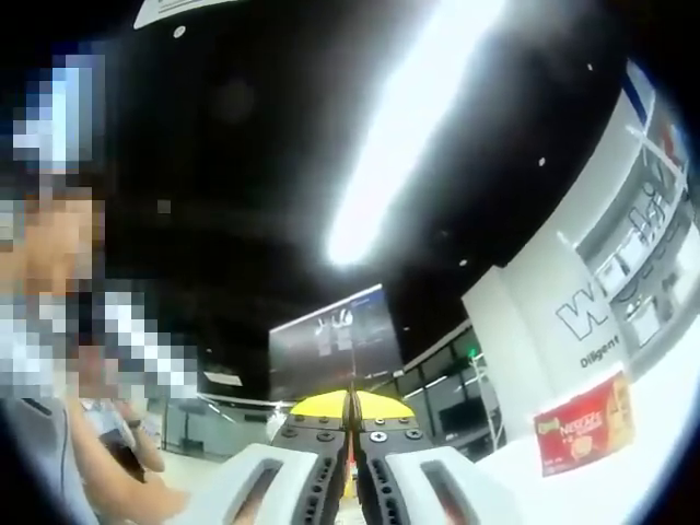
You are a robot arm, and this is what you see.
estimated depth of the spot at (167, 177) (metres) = 1.45
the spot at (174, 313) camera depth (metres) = 2.69
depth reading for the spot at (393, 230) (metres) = 2.18
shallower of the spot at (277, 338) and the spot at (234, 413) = spot at (277, 338)
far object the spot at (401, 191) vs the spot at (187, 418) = spot at (187, 418)
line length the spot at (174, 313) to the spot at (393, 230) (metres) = 3.23
